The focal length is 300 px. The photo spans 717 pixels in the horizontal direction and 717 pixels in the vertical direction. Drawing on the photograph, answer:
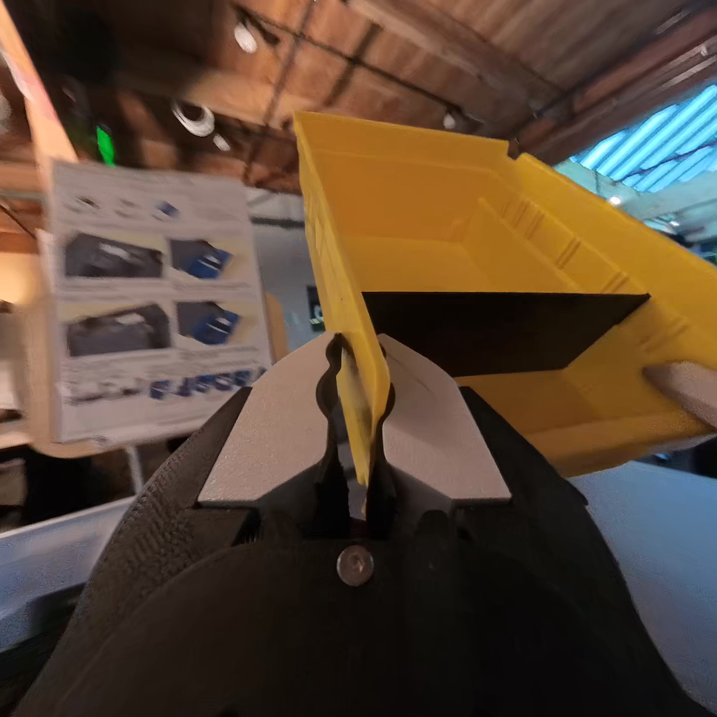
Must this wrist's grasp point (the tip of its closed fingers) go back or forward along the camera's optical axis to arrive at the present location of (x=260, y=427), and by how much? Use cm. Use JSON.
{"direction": "back", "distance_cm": 6.3}

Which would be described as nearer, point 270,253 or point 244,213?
point 244,213

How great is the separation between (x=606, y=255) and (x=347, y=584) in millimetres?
262

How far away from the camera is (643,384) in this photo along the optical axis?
0.187 meters

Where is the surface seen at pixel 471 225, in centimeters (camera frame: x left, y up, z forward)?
(-12.4, 14.6, 33.0)

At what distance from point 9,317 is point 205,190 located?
621.6 centimetres

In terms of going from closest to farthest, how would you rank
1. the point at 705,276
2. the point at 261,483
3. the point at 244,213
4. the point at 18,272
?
the point at 261,483, the point at 705,276, the point at 244,213, the point at 18,272

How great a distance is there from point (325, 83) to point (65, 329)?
3.608 m

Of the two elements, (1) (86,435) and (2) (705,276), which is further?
(1) (86,435)

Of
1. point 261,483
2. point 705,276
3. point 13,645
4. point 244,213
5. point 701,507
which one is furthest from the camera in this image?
point 244,213

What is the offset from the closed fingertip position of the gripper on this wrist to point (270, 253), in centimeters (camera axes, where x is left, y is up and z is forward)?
(140.1, 166.6, 465.0)

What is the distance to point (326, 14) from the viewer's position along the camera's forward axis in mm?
2289

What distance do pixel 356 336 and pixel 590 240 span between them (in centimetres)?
21.6

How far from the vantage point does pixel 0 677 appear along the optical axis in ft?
0.639

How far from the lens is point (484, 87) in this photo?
10.324ft

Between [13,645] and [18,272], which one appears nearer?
[13,645]

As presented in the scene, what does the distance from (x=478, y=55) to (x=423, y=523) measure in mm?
3791

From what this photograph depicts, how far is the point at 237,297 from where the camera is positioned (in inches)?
20.54

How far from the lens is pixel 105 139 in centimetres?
265.8

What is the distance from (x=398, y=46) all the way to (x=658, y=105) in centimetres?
257.5

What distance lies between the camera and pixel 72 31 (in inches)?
72.52

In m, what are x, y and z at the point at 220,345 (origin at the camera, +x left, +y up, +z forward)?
(0.225, 0.022, 0.490)

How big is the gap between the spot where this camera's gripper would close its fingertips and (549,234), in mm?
213

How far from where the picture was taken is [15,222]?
159.35 inches

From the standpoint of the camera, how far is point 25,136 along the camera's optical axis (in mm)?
2737

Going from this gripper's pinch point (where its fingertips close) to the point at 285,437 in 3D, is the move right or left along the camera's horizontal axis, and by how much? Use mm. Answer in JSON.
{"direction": "left", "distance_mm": 18}

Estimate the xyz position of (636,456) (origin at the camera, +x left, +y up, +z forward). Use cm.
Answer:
(-14.5, -5.1, 15.7)
